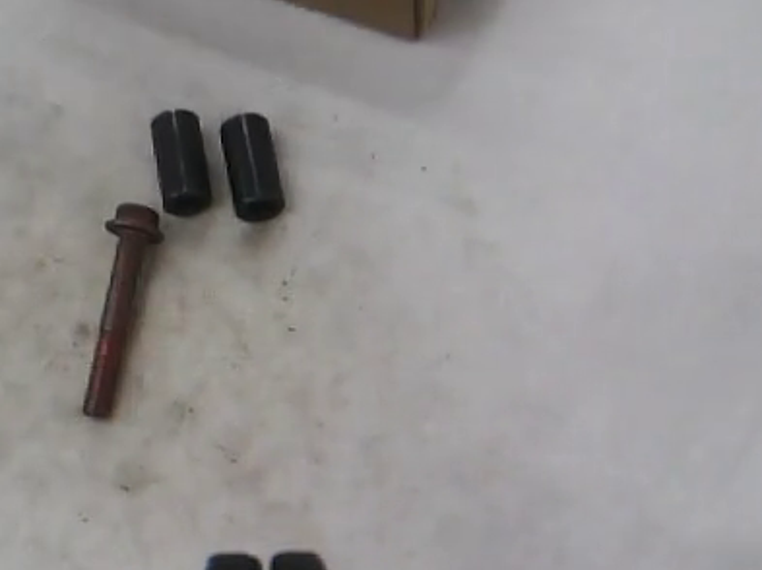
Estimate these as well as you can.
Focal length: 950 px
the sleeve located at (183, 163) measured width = 0.017 m
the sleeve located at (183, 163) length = 0.036 m
